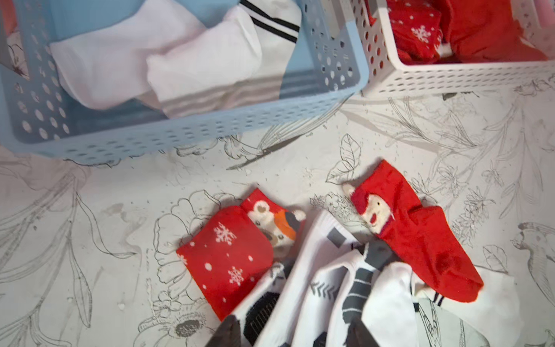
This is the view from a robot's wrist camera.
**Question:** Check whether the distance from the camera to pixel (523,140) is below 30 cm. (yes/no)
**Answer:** No

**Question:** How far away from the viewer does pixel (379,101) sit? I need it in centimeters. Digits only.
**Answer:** 34.2

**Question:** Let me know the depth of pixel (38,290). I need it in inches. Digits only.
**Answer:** 9.7

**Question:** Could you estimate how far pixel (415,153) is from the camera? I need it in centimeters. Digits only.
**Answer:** 34.0

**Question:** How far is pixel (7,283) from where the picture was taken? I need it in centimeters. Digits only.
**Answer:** 24.3

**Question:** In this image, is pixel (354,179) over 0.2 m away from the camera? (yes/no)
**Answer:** Yes

